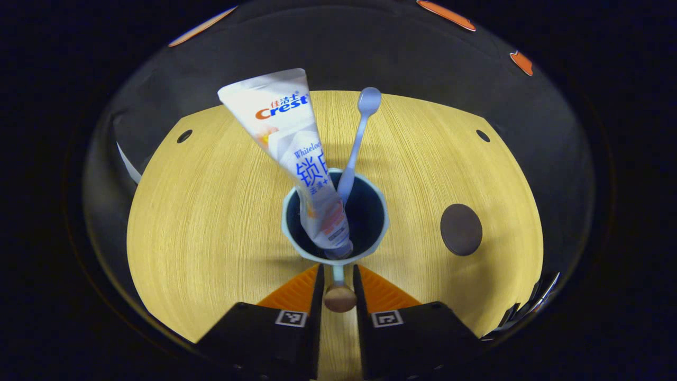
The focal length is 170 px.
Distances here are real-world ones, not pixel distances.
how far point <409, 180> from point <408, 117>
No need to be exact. 20 centimetres
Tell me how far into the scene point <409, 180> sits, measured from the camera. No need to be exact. 26 centimetres
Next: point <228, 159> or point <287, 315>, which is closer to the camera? point <287, 315>
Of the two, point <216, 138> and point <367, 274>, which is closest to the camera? point <367, 274>
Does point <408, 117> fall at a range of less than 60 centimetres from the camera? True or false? true
